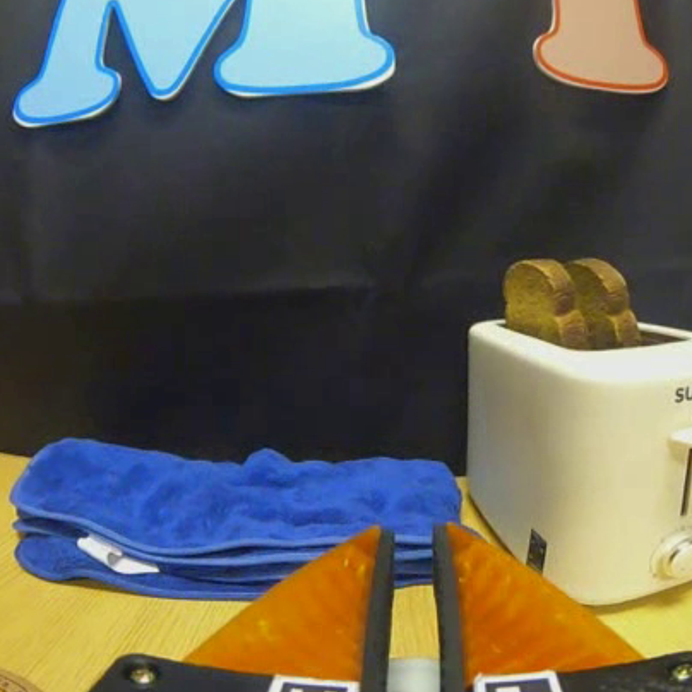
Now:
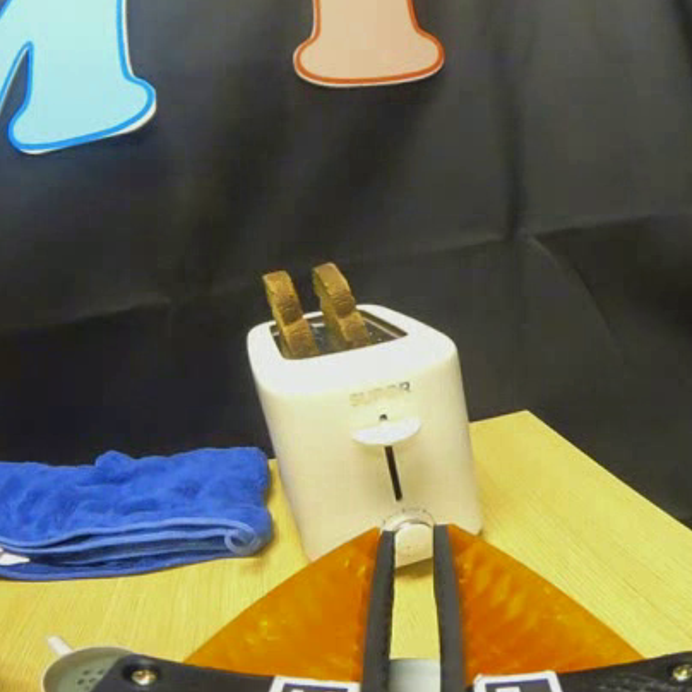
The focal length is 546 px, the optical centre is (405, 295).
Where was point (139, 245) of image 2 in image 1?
[351, 218]
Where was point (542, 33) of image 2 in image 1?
out of view
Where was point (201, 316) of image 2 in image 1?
[398, 308]
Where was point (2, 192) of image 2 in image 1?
[191, 136]
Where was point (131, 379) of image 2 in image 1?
[309, 368]
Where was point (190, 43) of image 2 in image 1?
[424, 14]
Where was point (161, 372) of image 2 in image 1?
[348, 365]
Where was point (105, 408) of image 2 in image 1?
[268, 398]
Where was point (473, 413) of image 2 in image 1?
hidden
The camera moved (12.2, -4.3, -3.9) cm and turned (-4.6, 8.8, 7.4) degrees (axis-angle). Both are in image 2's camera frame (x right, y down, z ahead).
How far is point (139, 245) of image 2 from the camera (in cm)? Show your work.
In image 1: (351, 218)
Lens distortion: too large to triangulate
Depth by eye ≈ 45.4 cm
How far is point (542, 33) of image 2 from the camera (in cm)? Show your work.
In image 1: out of view, so can't triangulate
Depth by eye ≈ 52.6 cm
